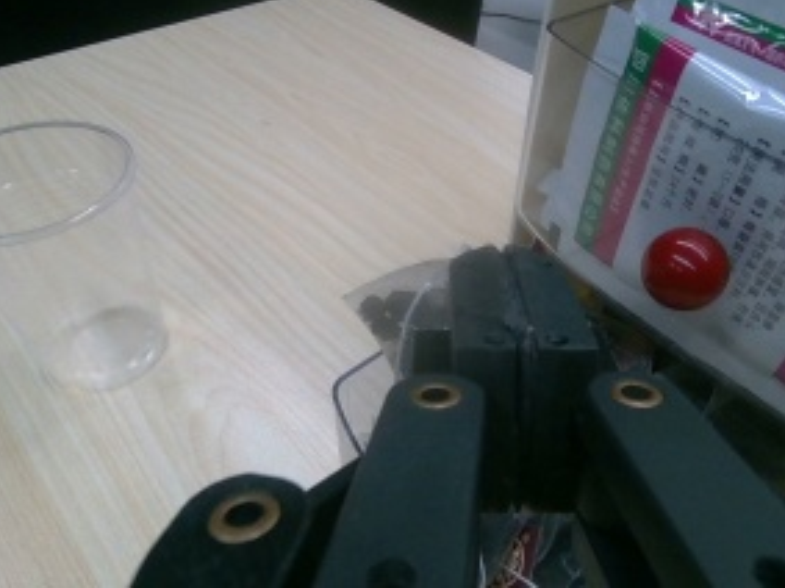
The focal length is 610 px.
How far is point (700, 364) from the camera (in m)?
0.148
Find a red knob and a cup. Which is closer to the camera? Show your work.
Red knob: at (686, 262), depth ≈ 12.1 cm
Cup: at (18, 198), depth ≈ 23.2 cm
Comparison: 12.1 < 23.2
Answer: red knob
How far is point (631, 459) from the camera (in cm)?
6.1
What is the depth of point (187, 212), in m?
0.340
